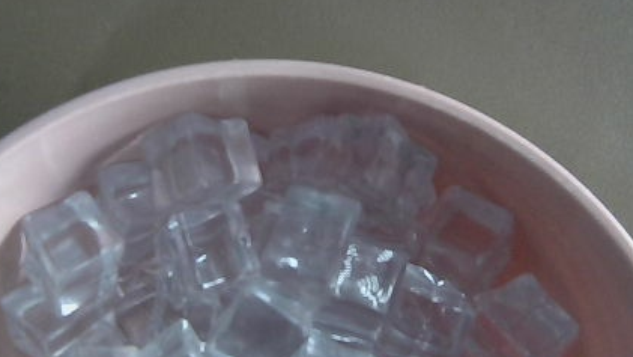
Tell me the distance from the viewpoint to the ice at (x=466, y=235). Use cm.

About 20.1 cm.

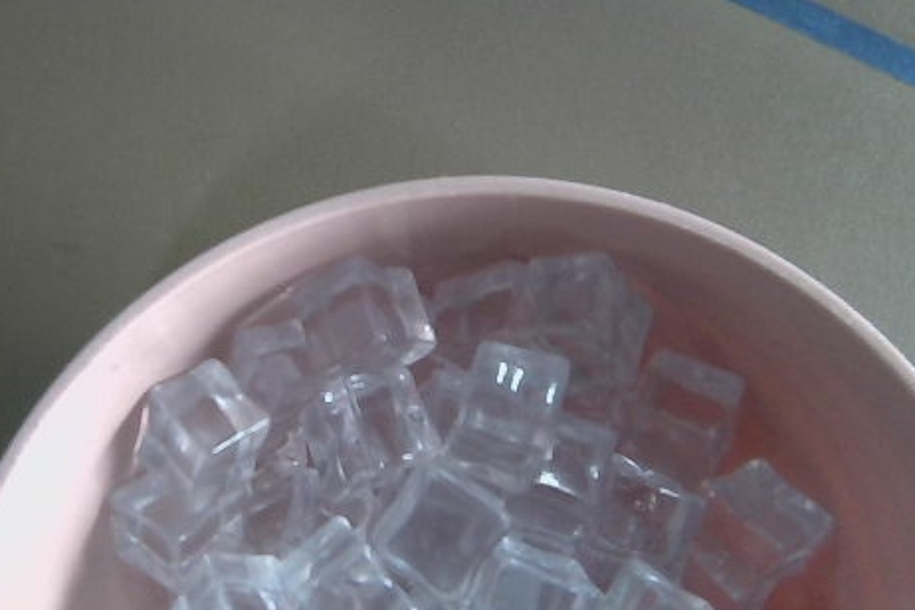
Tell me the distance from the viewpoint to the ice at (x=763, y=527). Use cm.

About 21.1 cm.

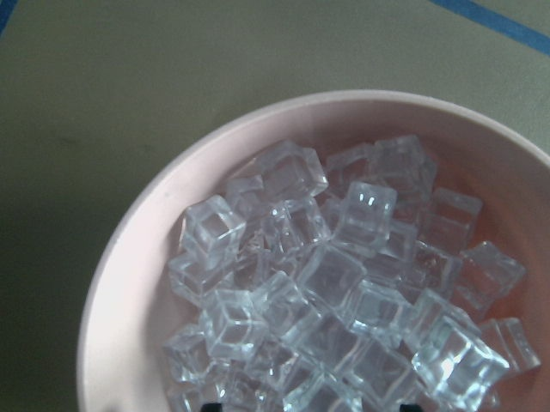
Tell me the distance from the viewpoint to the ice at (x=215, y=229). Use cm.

About 17.8 cm.

